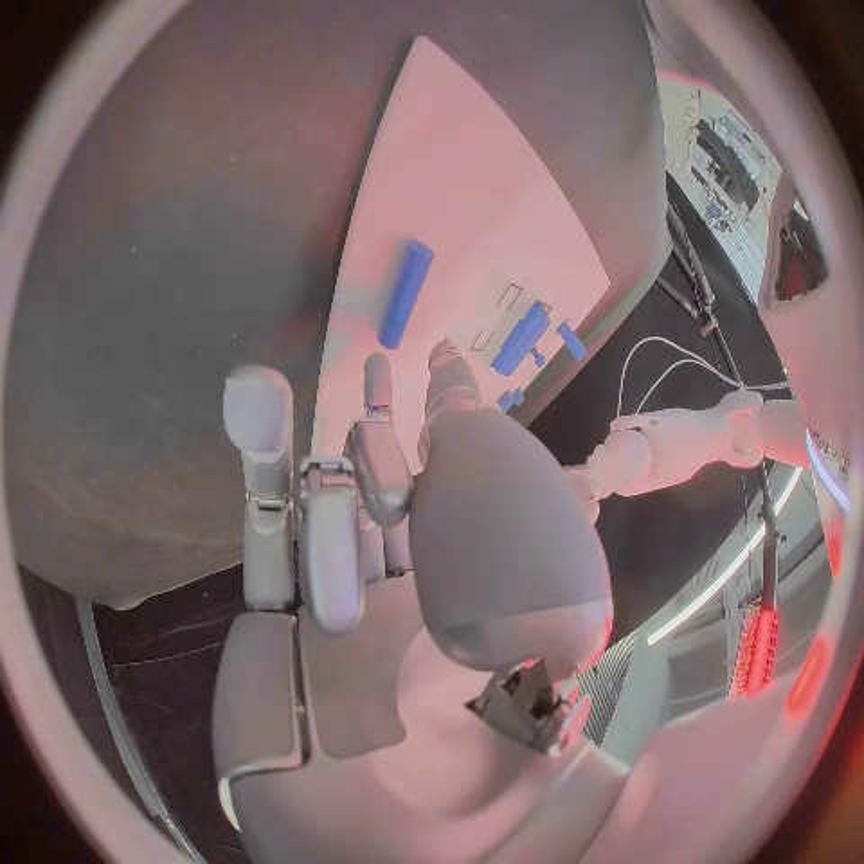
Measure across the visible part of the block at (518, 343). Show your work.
Actual span ≈ 6.6 cm
Opposite edges: (497, 371), (546, 307)
Span in the image = √((546 - 497)² + (371 - 307)²) = 81 px
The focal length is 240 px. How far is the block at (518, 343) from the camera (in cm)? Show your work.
Distance from the camera = focal length · actual span / span in the image = 240 · 6.6 / 81 = 19.6 cm
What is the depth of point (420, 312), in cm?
14.8
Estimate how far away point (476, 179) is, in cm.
9.4
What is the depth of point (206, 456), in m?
0.130
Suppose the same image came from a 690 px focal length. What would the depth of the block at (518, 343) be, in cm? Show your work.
Distance from the camera = focal length · actual span / span in the image = 690 · 6.6 / 81 = 56.2 cm
